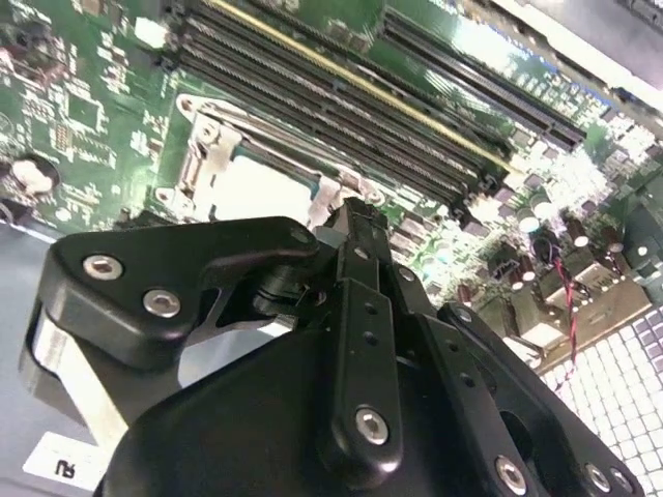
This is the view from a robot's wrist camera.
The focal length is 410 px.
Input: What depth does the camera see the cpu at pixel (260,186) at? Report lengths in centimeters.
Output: 19.4 centimeters.
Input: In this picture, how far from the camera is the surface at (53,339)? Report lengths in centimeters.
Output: 7.0 centimeters.
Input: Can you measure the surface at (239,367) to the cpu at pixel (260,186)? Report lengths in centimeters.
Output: 13.4 centimeters.
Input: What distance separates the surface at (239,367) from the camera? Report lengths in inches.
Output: 2.8 inches.
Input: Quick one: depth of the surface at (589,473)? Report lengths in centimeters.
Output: 7.6 centimeters.
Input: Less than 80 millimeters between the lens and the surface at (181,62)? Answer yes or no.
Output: No.
